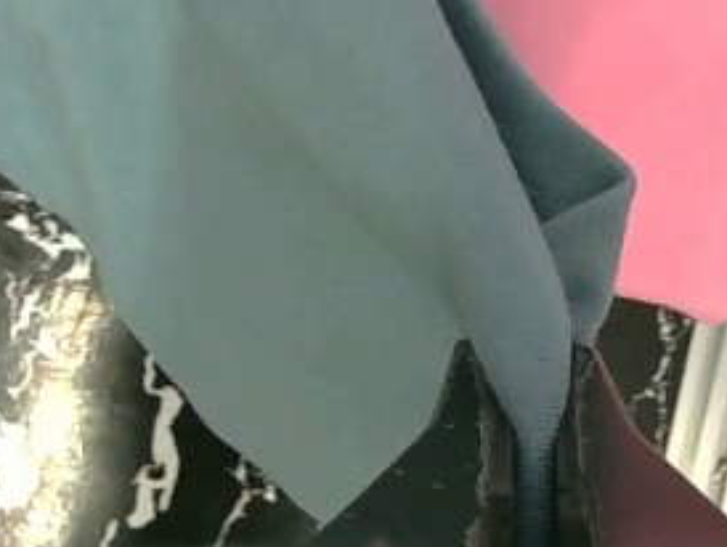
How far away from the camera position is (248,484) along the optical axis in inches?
16.14

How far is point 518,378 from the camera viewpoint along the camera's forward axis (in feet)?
0.401

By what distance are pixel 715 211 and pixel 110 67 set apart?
0.235 metres

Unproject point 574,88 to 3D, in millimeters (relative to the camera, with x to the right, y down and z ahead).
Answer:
(77, -67, 371)

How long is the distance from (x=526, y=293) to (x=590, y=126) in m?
0.259

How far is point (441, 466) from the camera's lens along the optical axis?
9.8 cm

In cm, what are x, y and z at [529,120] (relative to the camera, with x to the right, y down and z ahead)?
(2.6, -2.4, 16.2)

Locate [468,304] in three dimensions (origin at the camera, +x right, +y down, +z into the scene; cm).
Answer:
(1.4, 0.4, 13.2)

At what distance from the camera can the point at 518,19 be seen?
1.204 ft

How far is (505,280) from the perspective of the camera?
0.421 feet

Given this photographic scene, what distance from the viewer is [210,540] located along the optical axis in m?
0.411

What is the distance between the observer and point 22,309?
38.9 centimetres

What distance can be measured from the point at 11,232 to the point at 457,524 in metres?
0.330

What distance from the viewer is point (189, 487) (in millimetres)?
407

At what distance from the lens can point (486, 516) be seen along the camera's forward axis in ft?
0.276
